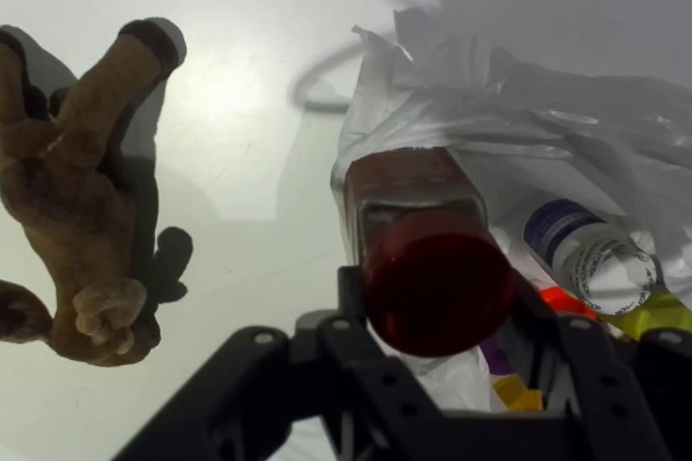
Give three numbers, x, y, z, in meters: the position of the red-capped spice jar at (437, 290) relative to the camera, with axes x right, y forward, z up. (0.029, 0.147, -0.017)
